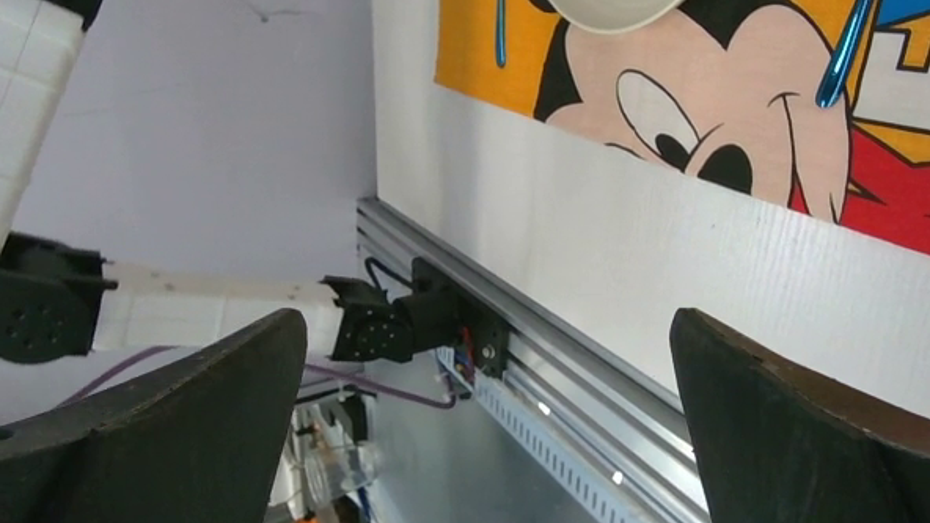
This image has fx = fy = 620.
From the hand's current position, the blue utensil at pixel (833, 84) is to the right.
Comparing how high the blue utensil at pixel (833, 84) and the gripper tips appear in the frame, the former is higher.
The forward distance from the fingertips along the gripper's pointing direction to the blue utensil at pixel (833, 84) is 16.3 cm.
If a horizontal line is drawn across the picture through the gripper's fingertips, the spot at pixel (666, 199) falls above it.
